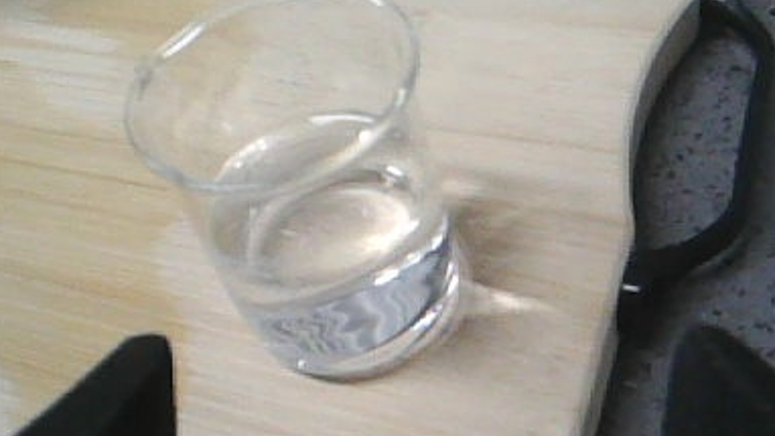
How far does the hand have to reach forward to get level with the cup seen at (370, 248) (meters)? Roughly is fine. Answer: Approximately 0.06 m.
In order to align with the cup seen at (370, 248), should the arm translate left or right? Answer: I'd say left.
